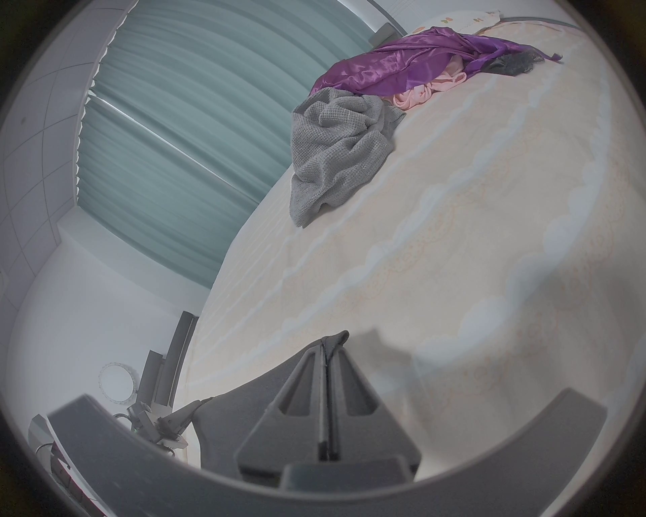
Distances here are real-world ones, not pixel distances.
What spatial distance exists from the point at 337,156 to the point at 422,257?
0.135 m

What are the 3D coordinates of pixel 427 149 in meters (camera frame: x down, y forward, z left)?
(-0.107, 0.137, -0.103)

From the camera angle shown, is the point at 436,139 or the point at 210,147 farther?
the point at 210,147

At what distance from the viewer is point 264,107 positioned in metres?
0.989

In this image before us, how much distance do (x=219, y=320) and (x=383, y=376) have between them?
46.2 centimetres

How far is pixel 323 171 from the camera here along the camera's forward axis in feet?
0.570

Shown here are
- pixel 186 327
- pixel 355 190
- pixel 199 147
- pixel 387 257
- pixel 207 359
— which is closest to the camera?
pixel 387 257

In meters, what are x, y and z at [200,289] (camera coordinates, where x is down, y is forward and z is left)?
(0.437, 2.178, 1.758)

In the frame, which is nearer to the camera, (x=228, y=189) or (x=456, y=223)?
(x=456, y=223)

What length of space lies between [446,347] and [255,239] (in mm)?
576

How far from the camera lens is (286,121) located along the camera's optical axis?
107.9 cm

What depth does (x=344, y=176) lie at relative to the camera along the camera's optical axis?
177 millimetres

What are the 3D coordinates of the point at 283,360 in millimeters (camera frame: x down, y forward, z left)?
(95, 148, 37)

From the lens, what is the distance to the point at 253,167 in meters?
1.290

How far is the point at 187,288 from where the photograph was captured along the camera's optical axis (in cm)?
203.4

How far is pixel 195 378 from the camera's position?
37.5cm

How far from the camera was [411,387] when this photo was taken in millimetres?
67

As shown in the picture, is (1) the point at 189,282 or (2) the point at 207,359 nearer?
(2) the point at 207,359

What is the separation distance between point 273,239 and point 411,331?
34.1cm

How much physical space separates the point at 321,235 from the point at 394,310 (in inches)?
5.23

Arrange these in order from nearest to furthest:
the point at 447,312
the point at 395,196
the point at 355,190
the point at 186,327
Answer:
1. the point at 447,312
2. the point at 395,196
3. the point at 355,190
4. the point at 186,327

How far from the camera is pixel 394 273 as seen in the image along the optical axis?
10.8cm

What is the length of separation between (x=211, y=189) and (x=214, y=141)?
0.432 metres
